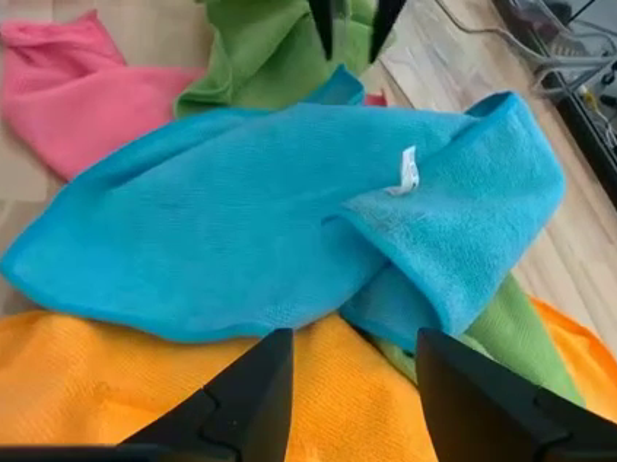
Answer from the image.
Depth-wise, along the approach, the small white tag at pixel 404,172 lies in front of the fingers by 125 mm.
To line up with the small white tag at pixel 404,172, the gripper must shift right.
